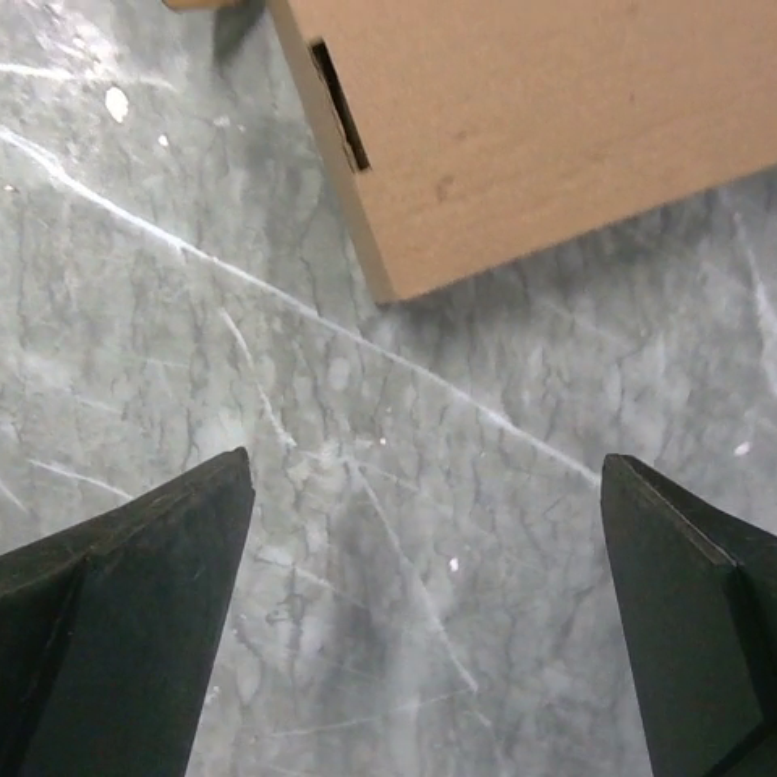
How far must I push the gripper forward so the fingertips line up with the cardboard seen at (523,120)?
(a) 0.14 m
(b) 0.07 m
(b)
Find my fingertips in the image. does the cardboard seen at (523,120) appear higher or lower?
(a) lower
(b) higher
(b)
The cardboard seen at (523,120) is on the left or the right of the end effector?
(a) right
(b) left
(a)
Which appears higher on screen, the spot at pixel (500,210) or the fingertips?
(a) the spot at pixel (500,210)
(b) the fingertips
(a)
